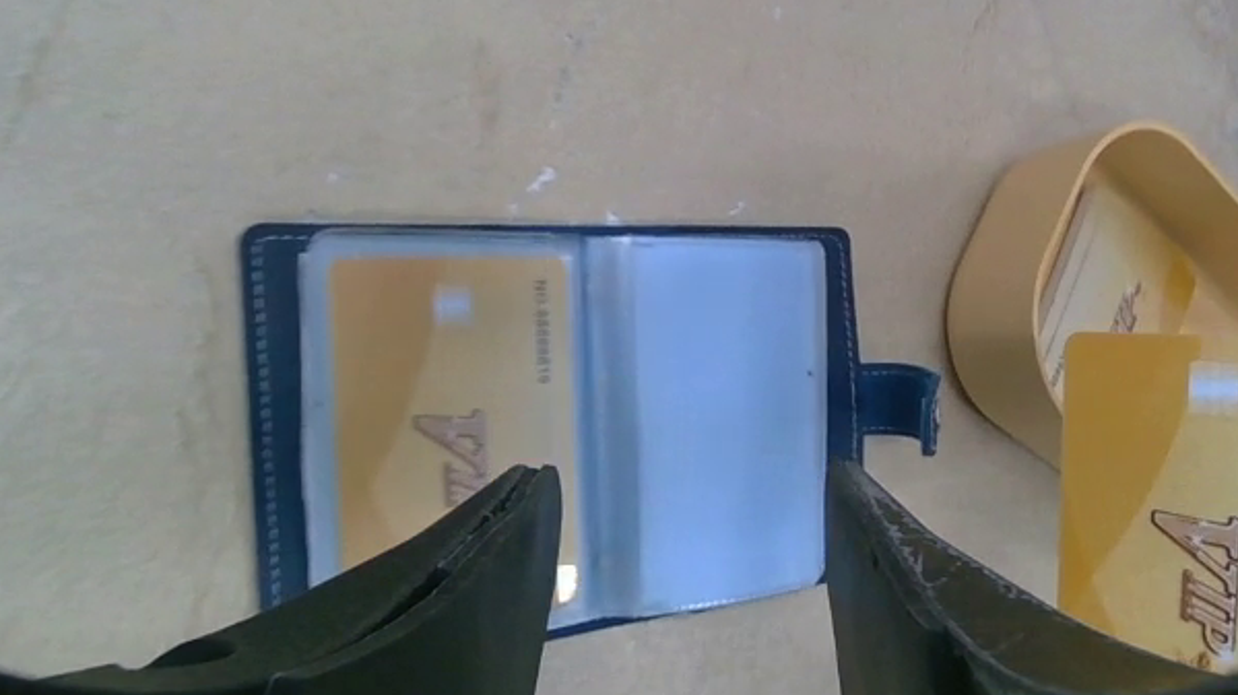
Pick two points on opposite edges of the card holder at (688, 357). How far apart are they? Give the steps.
Actual size ≈ 9.9 cm
Edges: (587, 628), (590, 228)
Apparent size = √((590 - 587)² + (628 - 228)²) = 400 px
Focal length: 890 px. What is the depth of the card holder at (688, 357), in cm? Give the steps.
Depth = focal length · actual size / apparent size = 890 · 9.9 / 400 = 22.0 cm
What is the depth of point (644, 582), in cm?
22.4
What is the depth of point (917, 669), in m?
0.079
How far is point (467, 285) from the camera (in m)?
0.203
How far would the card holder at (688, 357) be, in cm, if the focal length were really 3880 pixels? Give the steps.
Depth = focal length · actual size / apparent size = 3880 · 9.9 / 400 = 96.0 cm
